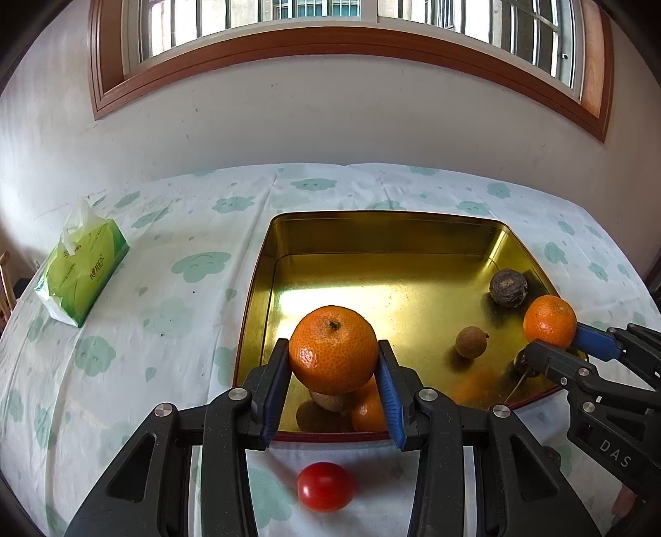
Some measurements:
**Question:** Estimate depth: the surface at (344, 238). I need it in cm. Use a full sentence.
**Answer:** From where the picture was taken, the surface at (344, 238) is about 23.7 centimetres away.

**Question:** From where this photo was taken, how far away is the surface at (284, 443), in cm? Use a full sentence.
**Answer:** Relative to the camera, the surface at (284, 443) sits at a depth of 13.1 centimetres.

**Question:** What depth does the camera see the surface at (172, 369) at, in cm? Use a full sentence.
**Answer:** The surface at (172, 369) appears at a camera distance of 16.1 centimetres.

